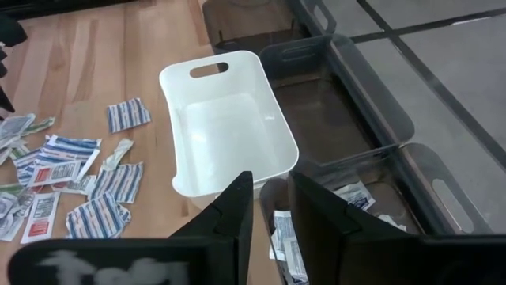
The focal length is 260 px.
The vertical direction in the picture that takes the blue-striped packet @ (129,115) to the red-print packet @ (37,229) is down.
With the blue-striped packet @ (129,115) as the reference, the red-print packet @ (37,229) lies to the left in the picture.
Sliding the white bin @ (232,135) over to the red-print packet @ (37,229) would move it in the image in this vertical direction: down.
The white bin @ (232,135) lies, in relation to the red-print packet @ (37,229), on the right side of it in the image.
